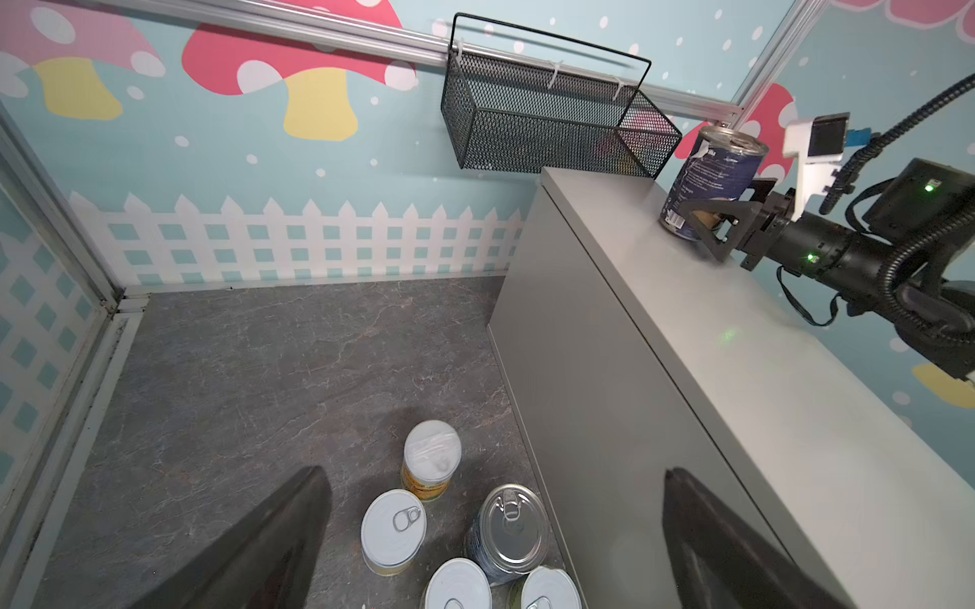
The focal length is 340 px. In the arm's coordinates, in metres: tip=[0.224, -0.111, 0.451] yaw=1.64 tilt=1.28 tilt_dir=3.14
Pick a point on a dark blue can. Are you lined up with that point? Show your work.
Dark blue can: pixel (710, 181)
Going straight down, the gripper lands: below the image
Offset right in the image ~ 0.260 m
Offset up in the image ~ 0.327 m
Image right, in the arm's axes = (cos(yaw), sin(yaw)) = (cos(1.64), sin(1.64)) = (-0.069, 0.998)
Image up, in the arm's axes = (-sin(yaw), cos(yaw)) = (-0.998, -0.069)
Move = offset right * image right + offset up * image up = 0.260 * (-0.069, 0.998) + 0.327 * (-0.998, -0.069) = (-0.344, 0.237) m
Goal = tip + move = (0.224, -0.111) + (-0.344, 0.237) = (-0.120, 0.126) m
Length of the move = sqrt((-0.344)**2 + 0.237**2) = 0.418 m
Lined up (within 0.02 m)? 0.418 >= 0.02, so no
